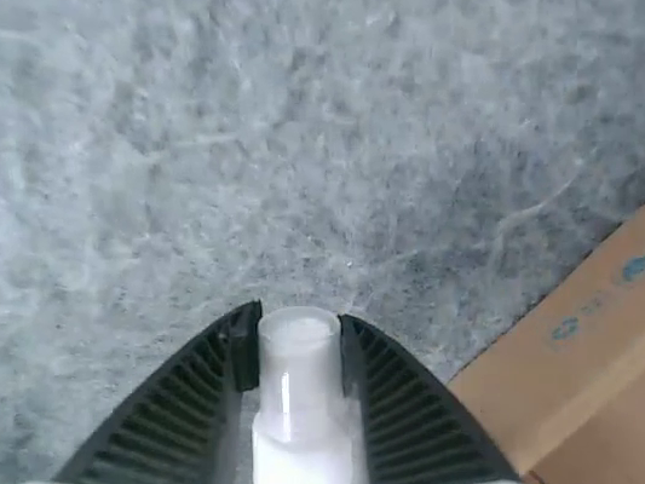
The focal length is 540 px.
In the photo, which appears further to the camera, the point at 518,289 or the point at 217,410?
the point at 518,289

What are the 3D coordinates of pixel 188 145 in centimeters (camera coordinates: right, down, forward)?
(-4.0, -2.9, 16.5)

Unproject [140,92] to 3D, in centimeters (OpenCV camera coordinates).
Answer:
(-5.4, -4.5, 16.4)

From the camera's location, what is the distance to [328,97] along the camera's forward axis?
0.162m

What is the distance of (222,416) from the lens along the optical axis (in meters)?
0.099

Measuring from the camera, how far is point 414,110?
0.526 ft

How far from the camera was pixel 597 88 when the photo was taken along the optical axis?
15.7 centimetres

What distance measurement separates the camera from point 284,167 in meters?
0.165

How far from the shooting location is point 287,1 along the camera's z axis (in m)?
0.159

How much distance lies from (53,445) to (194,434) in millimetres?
114

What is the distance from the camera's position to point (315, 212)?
0.544ft

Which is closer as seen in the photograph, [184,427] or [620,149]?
[184,427]

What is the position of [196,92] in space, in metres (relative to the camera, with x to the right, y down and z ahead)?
(-0.037, -0.044, 0.163)

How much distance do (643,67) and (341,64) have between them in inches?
3.43

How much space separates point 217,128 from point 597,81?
0.368 feet

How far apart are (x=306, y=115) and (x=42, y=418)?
0.424 ft

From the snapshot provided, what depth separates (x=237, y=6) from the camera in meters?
0.160

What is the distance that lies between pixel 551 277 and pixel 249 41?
115 mm

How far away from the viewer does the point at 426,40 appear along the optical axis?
0.157m

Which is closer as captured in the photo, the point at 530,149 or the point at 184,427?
the point at 184,427

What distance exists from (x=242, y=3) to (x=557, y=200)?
0.360ft
